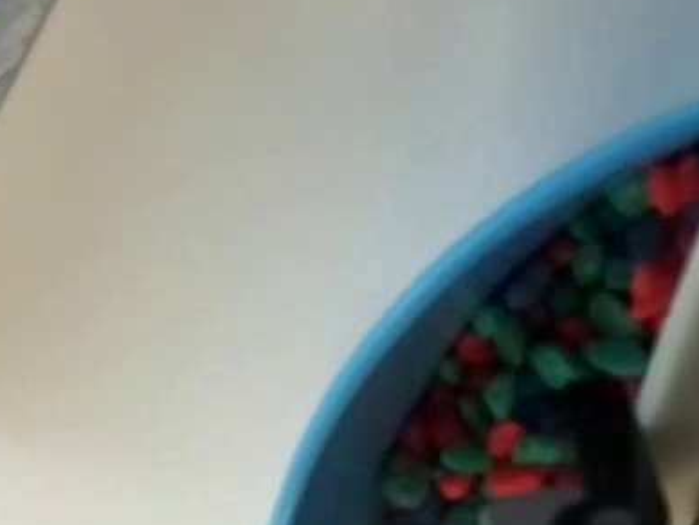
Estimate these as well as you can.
Q1. Guess how far the point at x=108, y=488 is from the lens.
A1. Estimated at 25.1 centimetres.

Q2. What is the distance between the point at x=108, y=488 and the point at x=681, y=82, measured point to point?
A2. About 12.9 centimetres.

Q3. Along the viewing direction, how far away is the point at x=200, y=430?
A3. 24.2 centimetres.

Q4. please estimate depth for the point at x=550, y=320
A4. The camera is 20.0 centimetres from the point at x=550, y=320.

Q5. How far apart, point to point, are the point at x=307, y=184 and the point at x=458, y=33?
A5. It's about 3.5 centimetres.

Q6. I want to know how far the point at x=458, y=33 is from the camera.
A6. I'd say 20.2 centimetres.

Q7. I need to know: is the point at x=9, y=244 over 10 centimetres from the camera?
A7. Yes.

Q8. How much distance separates the camera from the point at x=307, y=184?
A8. 21.7 centimetres, roughly.

